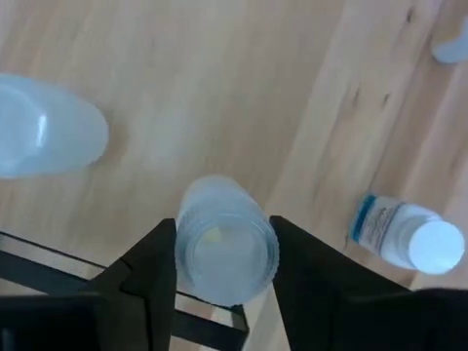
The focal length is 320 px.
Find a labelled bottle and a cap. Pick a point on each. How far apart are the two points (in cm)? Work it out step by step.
Labelled bottle: pixel (398, 229), depth ~ 23.5 cm
Cap: pixel (437, 239), depth ~ 21.7 cm
Offset in the image plane ~ 1.6 cm
Depth offset = 23.5 - 21.7 = 1.8 cm
Distance = sqrt(offset in the image plane**2 + depth offset**2) = sqrt(1.6**2 + 1.8**2) = 2.4 cm
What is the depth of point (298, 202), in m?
0.30
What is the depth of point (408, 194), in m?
0.30
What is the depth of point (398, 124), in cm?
29.2
